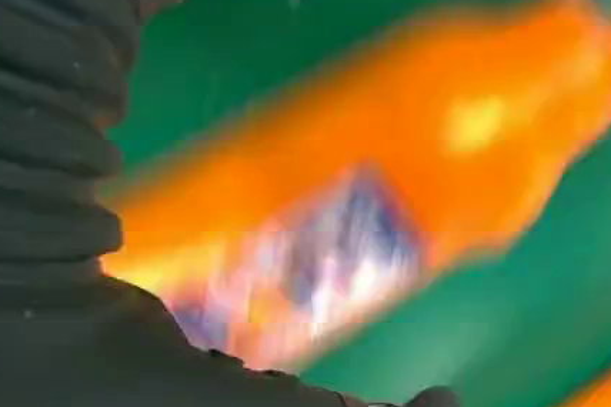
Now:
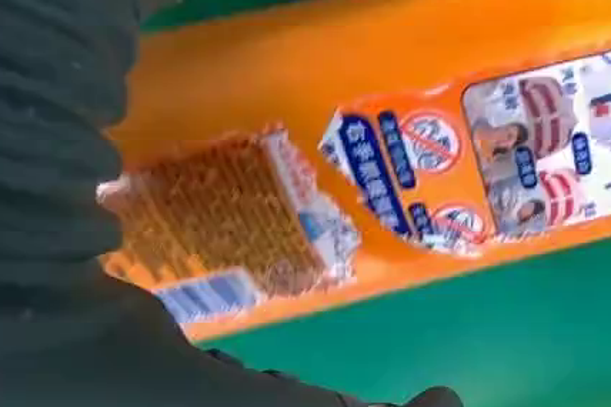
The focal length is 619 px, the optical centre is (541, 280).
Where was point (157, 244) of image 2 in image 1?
hidden
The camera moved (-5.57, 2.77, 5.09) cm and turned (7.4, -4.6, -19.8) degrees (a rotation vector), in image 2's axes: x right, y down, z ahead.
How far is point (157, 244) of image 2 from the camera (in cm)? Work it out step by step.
Same point in image 1: hidden, so can't triangulate
Depth ≈ 14.4 cm
